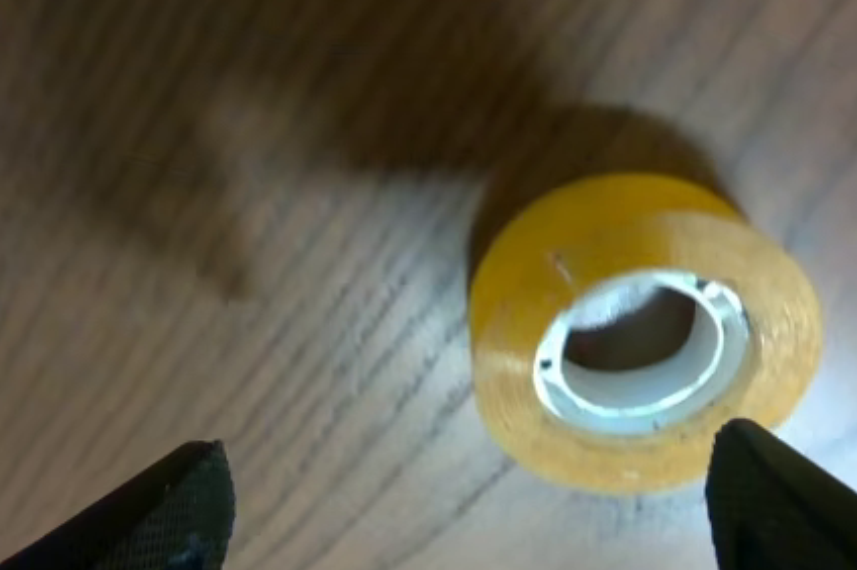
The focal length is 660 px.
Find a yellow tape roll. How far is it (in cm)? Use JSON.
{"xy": [609, 433], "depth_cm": 11.3}
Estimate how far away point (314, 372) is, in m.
0.126
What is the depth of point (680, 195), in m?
0.103
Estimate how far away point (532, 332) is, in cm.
10.1
